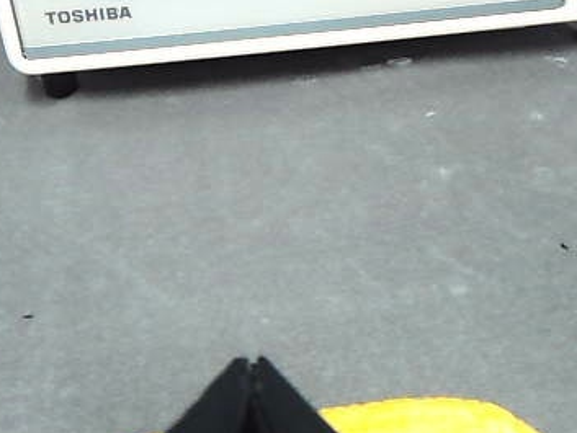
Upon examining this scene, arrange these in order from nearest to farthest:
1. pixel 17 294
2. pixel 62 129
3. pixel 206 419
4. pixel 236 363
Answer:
pixel 206 419 → pixel 236 363 → pixel 17 294 → pixel 62 129

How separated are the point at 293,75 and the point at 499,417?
0.270m

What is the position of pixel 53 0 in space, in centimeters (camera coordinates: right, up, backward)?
(-11.5, 10.5, -35.9)

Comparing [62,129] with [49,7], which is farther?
[62,129]

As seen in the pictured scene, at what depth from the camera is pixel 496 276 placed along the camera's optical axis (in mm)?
304

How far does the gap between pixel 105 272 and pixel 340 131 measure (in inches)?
5.90

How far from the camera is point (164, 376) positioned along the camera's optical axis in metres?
0.261

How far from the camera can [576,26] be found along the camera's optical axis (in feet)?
1.597

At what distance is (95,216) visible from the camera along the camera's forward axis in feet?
1.085

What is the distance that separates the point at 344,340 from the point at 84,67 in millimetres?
208

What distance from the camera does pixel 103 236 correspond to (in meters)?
0.320

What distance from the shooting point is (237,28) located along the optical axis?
1.291 feet

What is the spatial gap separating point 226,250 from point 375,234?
0.065 m

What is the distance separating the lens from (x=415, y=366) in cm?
26.6

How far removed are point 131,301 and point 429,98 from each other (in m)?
0.211

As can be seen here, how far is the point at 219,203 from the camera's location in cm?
34.0

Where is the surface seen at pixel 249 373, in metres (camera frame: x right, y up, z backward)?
(-0.006, -0.026, -0.122)

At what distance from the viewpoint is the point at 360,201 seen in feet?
1.122

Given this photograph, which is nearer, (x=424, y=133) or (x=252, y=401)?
(x=252, y=401)

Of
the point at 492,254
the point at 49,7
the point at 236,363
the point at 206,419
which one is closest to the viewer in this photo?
the point at 206,419

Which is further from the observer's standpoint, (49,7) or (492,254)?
(49,7)

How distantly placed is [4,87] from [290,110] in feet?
0.545

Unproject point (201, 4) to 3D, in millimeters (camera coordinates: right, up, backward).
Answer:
(-44, 108, -379)
